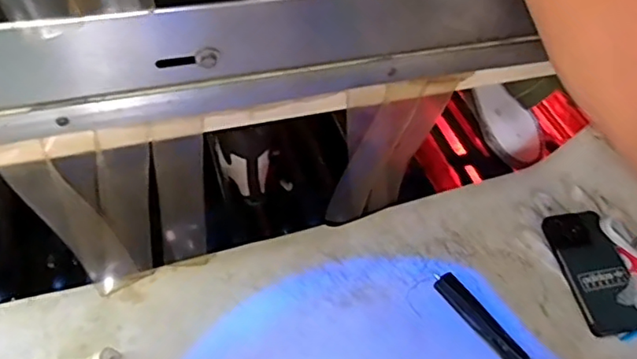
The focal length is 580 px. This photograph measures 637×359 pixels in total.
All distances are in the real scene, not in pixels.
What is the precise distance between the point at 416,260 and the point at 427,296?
2.00 inches

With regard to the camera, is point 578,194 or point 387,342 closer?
point 387,342

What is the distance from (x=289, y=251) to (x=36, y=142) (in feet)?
0.984

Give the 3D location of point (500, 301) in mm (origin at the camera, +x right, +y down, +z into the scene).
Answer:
(216, 145, 674)

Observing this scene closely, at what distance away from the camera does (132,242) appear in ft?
2.195

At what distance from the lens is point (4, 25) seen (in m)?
0.457

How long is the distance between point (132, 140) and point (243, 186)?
23.8 centimetres

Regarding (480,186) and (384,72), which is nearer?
(384,72)

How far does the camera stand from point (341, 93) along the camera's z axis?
0.597 meters

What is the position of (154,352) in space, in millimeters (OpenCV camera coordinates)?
(-169, 180, 628)

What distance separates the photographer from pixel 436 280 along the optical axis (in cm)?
68.6

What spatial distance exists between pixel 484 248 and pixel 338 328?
0.714 feet

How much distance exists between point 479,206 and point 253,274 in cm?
31.0

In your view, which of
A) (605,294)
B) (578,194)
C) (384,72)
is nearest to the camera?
(384,72)

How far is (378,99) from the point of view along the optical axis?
0.617 metres

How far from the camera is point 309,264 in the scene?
0.700m

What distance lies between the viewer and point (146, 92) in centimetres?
53.7

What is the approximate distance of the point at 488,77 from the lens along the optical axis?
63.1 centimetres

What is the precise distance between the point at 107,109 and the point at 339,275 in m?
0.319

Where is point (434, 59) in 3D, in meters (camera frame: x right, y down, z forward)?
(0.123, -0.127, 0.601)

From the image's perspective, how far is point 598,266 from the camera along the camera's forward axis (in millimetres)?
687

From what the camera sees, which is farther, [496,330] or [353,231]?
[353,231]

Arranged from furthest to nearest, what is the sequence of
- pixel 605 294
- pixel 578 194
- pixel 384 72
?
pixel 578 194, pixel 605 294, pixel 384 72
